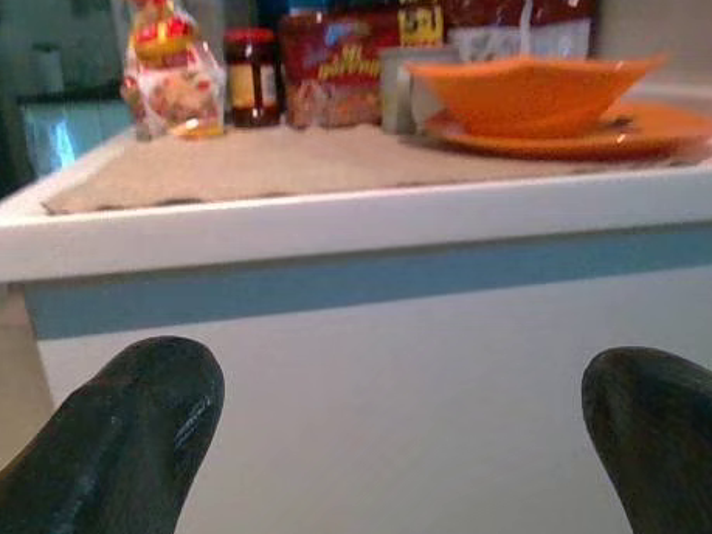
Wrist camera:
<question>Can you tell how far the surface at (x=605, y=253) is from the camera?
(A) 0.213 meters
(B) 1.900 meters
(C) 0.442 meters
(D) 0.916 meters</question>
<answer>(C) 0.442 meters</answer>
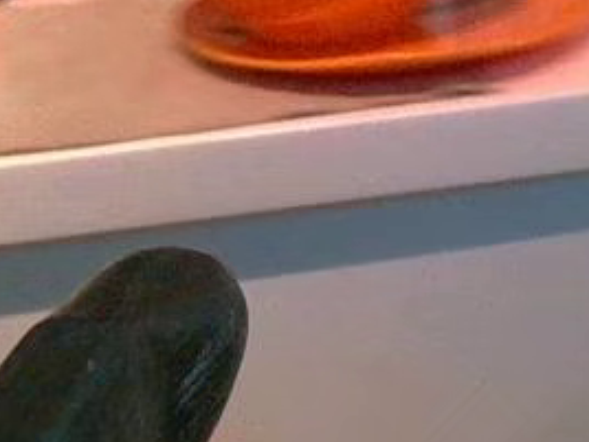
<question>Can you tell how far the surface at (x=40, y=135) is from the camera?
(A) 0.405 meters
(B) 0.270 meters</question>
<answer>(A) 0.405 meters</answer>
